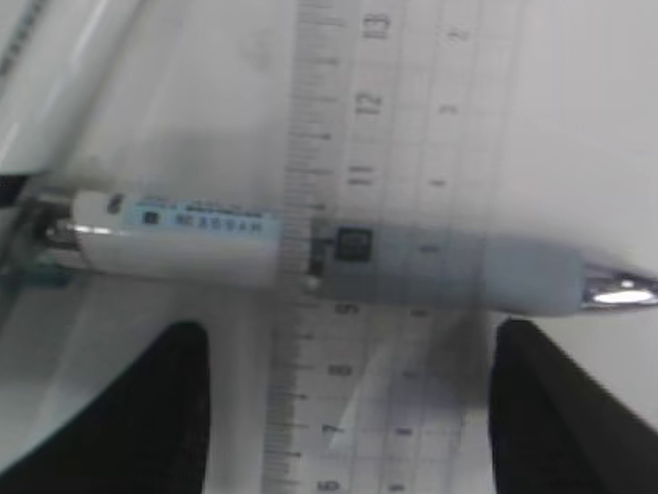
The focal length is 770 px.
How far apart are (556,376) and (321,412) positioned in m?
0.039

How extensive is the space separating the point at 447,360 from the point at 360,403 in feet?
0.049

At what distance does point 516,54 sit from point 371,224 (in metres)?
0.033

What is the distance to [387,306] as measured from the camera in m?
0.116

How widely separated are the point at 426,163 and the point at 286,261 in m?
0.025

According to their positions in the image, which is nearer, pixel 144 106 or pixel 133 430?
pixel 133 430

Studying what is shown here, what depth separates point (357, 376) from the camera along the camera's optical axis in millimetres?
122

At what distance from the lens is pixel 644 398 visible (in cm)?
12.9

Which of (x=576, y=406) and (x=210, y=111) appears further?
(x=210, y=111)

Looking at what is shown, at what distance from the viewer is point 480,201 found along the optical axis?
0.382 feet

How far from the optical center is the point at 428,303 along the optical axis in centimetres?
11.6

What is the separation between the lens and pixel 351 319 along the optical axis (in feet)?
0.384

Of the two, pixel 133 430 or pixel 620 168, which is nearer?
pixel 133 430

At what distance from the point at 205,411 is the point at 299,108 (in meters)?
0.047

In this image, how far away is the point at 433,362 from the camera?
0.398 ft

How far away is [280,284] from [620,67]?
6.0 centimetres

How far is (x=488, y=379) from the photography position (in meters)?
0.122

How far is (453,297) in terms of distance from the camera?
0.379ft

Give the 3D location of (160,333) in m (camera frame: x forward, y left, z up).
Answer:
(0.121, 0.026, -0.013)

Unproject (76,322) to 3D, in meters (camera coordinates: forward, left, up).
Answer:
(0.121, 0.038, -0.011)

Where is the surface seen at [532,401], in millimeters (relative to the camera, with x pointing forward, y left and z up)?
(98, -25, -19)
